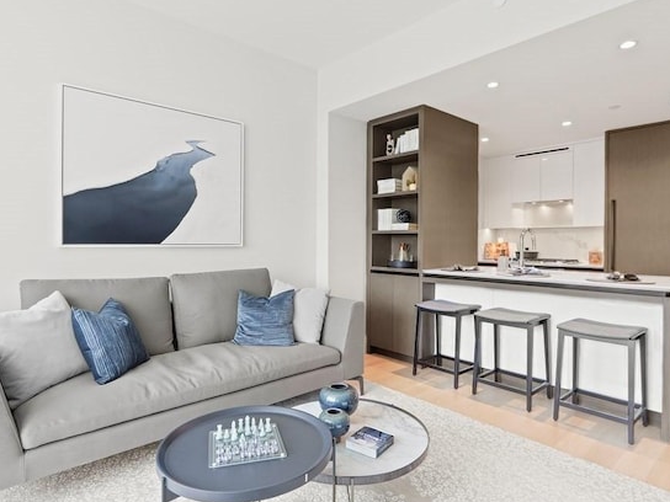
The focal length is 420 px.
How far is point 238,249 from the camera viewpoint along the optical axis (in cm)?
348

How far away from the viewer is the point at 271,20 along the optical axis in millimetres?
3089

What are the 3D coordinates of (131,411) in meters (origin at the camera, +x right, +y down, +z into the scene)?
(-0.96, 0.76, 1.99)

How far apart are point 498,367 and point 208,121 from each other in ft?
9.97

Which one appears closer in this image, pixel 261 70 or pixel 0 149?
pixel 0 149

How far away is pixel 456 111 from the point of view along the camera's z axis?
3.95m

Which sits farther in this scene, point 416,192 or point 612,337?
point 416,192

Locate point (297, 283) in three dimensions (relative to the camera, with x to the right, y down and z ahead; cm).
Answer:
(-35, 30, 392)

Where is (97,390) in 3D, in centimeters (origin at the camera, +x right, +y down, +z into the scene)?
(-111, 65, 197)

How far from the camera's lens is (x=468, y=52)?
2788mm

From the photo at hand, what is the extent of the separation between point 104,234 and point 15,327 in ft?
3.11

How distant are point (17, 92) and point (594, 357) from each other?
4.08 meters

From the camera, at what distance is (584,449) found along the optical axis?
2344 mm

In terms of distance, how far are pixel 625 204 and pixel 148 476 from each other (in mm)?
5096

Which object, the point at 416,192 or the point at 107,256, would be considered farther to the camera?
the point at 416,192

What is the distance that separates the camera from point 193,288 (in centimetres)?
289

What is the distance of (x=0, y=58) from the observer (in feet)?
7.84

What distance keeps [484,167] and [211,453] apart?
5.85 metres

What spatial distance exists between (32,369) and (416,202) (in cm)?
334

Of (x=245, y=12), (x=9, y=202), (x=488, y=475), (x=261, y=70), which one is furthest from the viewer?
(x=261, y=70)

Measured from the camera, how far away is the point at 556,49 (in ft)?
8.64

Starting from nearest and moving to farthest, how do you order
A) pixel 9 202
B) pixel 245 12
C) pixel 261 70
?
pixel 9 202, pixel 245 12, pixel 261 70

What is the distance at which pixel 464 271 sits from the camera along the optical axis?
365cm
